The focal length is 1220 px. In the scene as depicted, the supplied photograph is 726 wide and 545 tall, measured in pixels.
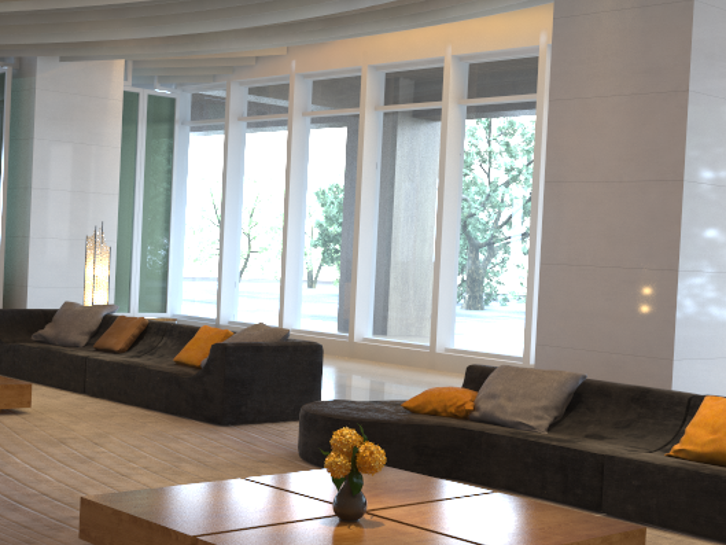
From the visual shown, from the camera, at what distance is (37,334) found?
11005mm

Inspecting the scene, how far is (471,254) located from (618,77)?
4865 mm

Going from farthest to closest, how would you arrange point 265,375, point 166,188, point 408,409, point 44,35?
point 166,188 > point 44,35 > point 265,375 > point 408,409

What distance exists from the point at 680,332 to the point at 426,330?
5.74 meters

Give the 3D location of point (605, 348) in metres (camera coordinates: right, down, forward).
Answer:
(1.78, 0.55, 8.85)

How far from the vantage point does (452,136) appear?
44.5 ft

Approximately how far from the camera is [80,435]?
776 cm

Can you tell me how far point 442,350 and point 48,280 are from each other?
5.40 meters

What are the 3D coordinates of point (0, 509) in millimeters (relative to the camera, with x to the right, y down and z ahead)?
(-1641, 1077, 5554)

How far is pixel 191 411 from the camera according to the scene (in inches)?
341

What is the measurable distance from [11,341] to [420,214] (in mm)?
5121

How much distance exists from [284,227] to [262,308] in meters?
1.29

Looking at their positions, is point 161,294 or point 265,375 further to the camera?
point 161,294

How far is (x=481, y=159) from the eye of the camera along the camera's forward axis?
1343 cm

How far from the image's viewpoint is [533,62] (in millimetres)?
12912

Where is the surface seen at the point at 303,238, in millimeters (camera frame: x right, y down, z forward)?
(-756, -439, 15679)

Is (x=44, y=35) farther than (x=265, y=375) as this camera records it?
Yes

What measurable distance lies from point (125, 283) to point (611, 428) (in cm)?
1139

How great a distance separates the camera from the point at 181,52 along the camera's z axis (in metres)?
14.6

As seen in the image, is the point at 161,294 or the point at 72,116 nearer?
the point at 72,116

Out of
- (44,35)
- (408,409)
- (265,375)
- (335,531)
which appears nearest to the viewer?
(335,531)

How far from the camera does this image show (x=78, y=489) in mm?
6089

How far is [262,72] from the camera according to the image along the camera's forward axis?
52.6 feet
